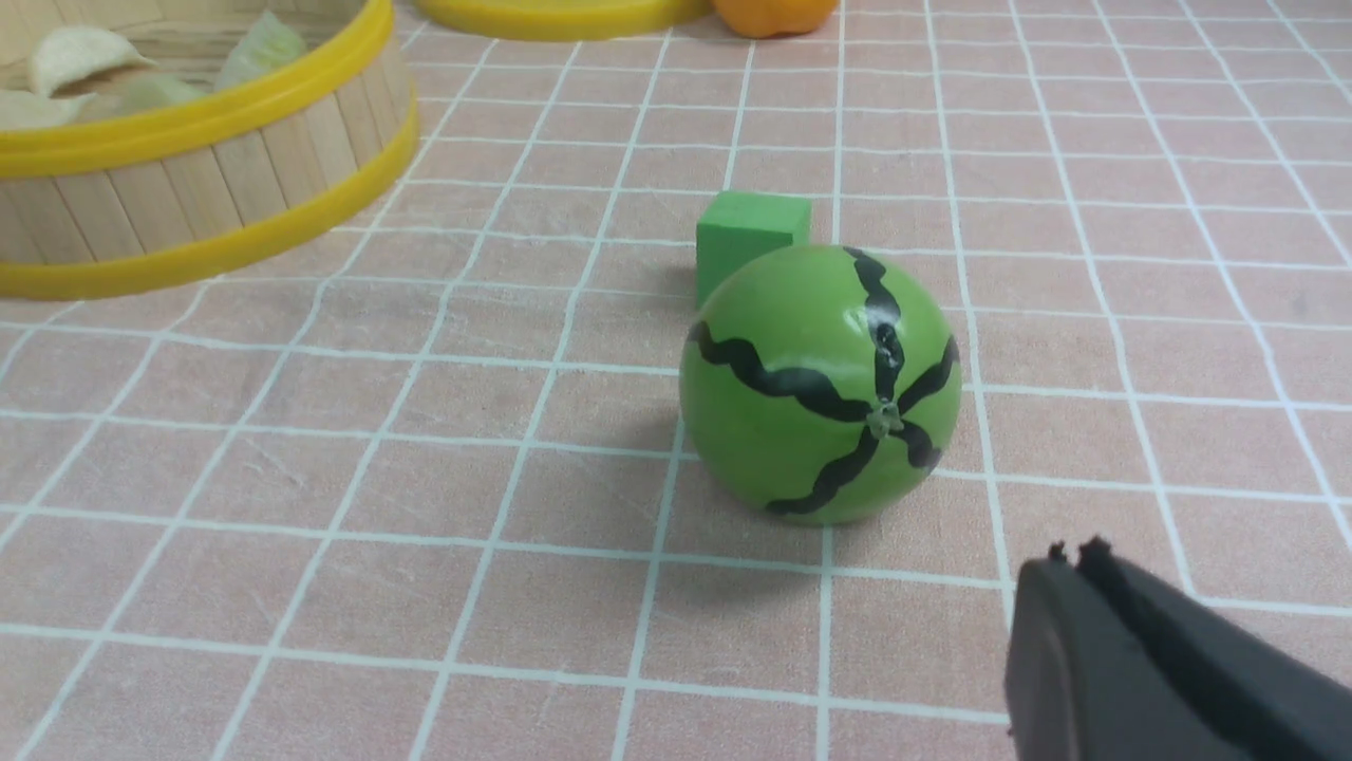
Operator: How wide does the hand have to open to take the watermelon at x=819, y=357?
Robot: approx. 75 mm
